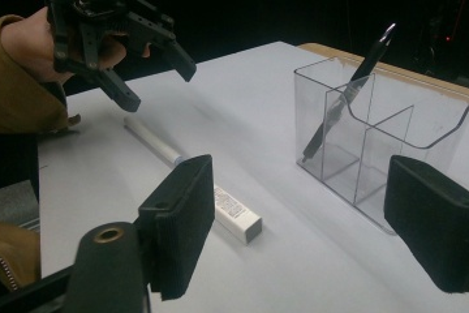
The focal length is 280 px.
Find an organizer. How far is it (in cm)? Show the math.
Position in the image: (404, 115)
Edges: (339, 195), (391, 72)
Span in the image = √((391 − 339)² + (195 − 72)²) = 134 px
True span ≈ 11.4 cm
Depth = focal length × true span / span in the image = 280 × 11.4 / 134 = 23.8 cm
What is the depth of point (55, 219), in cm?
25.7
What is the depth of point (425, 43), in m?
1.808
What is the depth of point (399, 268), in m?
0.203
